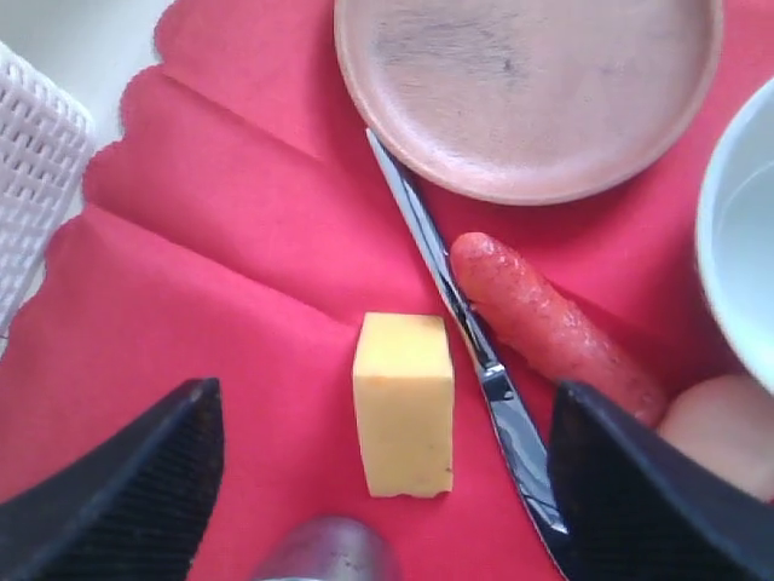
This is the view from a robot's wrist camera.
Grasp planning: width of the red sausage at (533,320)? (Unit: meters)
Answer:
Roughly 0.027 meters.
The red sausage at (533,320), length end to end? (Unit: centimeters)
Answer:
Roughly 9.6 centimeters.
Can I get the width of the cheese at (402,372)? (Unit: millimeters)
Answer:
Roughly 33 millimeters.
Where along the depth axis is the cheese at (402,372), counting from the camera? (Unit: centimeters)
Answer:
Roughly 19.8 centimeters.
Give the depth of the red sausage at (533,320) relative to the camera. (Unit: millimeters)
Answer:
Roughly 217 millimeters.
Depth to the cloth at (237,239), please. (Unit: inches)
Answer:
Roughly 9.7 inches.
